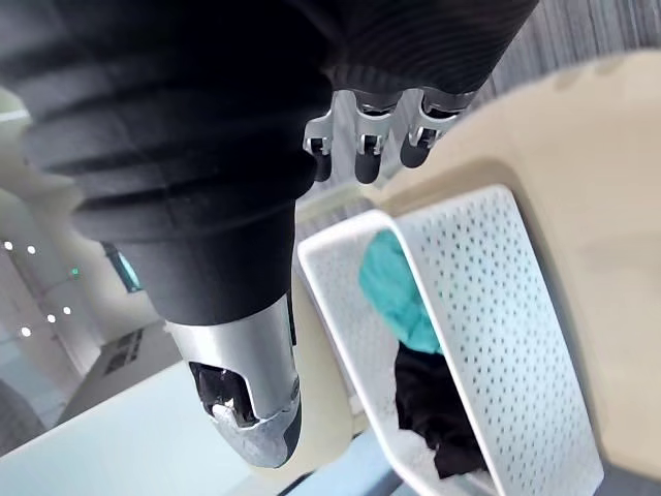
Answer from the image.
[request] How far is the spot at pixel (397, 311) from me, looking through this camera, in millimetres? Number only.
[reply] 341
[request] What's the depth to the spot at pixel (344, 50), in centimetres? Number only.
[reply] 6.7
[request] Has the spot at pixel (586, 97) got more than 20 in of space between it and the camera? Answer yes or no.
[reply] no
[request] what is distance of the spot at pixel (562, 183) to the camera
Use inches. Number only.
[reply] 9.5
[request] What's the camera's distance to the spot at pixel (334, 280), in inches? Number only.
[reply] 17.9
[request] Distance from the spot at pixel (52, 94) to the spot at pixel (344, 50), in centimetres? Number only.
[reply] 5.4
